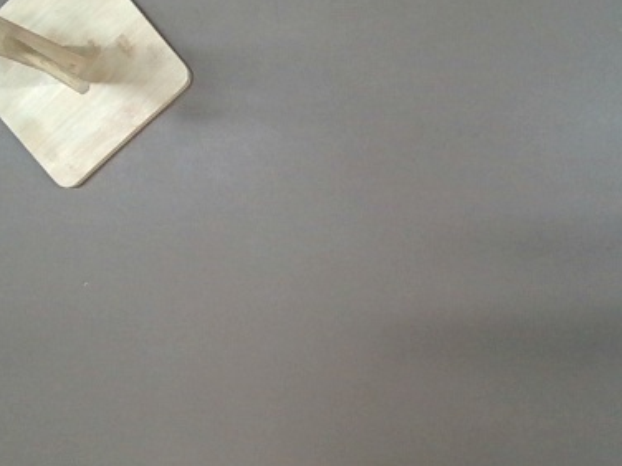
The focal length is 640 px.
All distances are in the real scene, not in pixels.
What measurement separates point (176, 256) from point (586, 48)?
0.412 m

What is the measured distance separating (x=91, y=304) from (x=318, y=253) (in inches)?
8.76

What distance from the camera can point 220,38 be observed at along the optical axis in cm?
58.4

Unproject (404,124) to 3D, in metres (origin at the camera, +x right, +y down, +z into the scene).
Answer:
(0.084, -0.097, 0.580)

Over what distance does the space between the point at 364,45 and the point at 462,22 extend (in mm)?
87

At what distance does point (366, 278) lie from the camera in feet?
1.941

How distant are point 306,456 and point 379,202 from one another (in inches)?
9.97

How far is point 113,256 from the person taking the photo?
0.604m

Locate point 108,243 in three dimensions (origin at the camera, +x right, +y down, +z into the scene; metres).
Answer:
(-0.191, 0.010, 0.604)

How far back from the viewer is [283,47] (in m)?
0.581

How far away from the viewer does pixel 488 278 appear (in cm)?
58.5

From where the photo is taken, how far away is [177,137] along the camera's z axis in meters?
0.592

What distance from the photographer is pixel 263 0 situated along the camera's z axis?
57.9 centimetres

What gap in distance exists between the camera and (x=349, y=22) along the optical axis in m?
0.576

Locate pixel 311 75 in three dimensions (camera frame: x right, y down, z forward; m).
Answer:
(0.001, -0.141, 0.581)

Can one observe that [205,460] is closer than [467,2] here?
No

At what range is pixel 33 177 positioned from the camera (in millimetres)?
604

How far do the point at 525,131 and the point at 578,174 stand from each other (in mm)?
61

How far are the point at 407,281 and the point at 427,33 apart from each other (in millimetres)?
221
